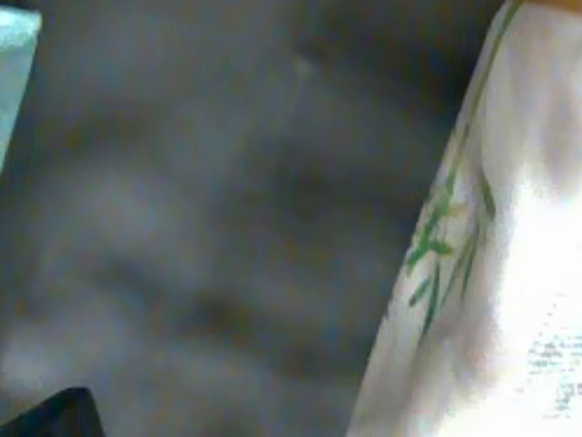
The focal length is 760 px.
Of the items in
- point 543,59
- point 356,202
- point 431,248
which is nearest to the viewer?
point 543,59

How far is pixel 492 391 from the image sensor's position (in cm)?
13.0

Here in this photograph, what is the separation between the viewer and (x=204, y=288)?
0.579ft

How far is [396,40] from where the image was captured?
0.158 meters

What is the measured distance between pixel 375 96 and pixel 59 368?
91 millimetres

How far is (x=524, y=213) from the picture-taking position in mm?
122

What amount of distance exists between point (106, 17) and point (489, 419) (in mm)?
106

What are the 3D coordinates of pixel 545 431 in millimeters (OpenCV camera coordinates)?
(46, 39, 135)

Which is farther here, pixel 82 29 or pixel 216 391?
pixel 216 391

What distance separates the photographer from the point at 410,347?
147mm

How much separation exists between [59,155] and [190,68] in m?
0.032

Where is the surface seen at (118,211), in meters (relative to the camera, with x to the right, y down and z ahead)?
(-0.035, -0.002, 0.170)

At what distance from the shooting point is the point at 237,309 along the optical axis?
178mm

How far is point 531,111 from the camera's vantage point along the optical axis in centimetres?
12.1

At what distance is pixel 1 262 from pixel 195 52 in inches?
2.36

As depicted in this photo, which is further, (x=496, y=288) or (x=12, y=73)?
(x=12, y=73)

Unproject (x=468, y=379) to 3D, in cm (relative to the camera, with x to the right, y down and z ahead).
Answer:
(3.1, 2.8, 13.1)

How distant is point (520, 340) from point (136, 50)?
0.309ft

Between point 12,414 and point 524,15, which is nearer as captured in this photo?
point 524,15

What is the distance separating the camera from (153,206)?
17.0cm

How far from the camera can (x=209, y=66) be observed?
0.527 feet

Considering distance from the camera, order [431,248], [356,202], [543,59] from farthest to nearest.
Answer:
[356,202], [431,248], [543,59]
